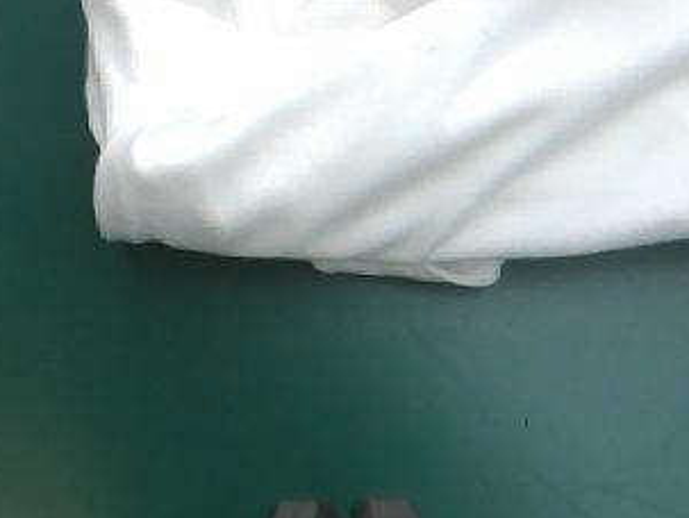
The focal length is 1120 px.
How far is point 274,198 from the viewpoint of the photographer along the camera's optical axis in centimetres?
29.6

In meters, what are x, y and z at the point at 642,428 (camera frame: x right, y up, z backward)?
(0.080, -0.045, -0.301)

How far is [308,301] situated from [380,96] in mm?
60

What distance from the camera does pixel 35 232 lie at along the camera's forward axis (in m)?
0.315

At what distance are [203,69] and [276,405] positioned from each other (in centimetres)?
9.3

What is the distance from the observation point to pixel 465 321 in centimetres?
30.6

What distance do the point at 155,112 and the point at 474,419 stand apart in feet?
0.386

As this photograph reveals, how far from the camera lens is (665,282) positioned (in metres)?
0.304

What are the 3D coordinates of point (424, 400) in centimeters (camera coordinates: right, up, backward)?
(2.2, -3.9, -30.4)

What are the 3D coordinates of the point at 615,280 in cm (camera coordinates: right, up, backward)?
(7.3, -0.6, -30.5)

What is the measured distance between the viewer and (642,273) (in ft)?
1.000

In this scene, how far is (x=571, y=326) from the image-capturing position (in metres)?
0.304

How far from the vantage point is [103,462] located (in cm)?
30.8

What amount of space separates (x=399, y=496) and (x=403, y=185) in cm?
8.5

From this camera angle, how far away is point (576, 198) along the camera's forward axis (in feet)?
1.008

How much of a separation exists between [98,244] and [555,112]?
13.2 cm

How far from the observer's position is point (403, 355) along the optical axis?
306mm

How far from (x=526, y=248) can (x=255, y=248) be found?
0.074 meters
